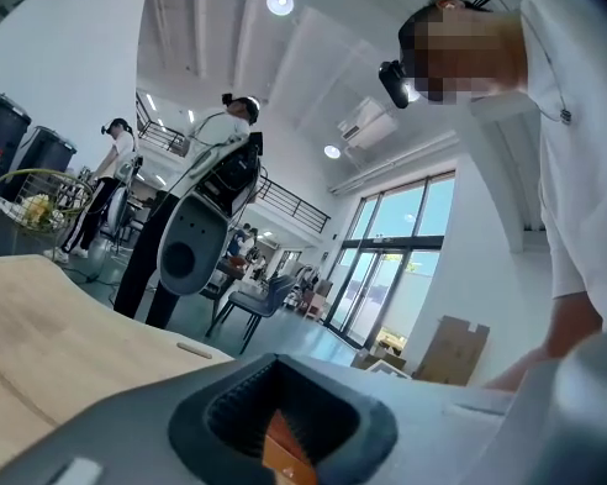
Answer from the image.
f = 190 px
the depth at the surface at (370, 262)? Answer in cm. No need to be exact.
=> Looks like 386 centimetres.
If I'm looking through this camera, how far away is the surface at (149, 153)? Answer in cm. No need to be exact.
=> It's roughly 356 centimetres from the lens.
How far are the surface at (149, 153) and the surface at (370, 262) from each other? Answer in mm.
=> Somewhere around 5852 millimetres.
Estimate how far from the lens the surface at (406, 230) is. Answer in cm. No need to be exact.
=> Estimated at 346 centimetres.
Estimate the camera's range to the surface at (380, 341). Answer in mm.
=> The depth is 2687 millimetres.
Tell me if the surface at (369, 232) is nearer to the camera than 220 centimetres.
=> no
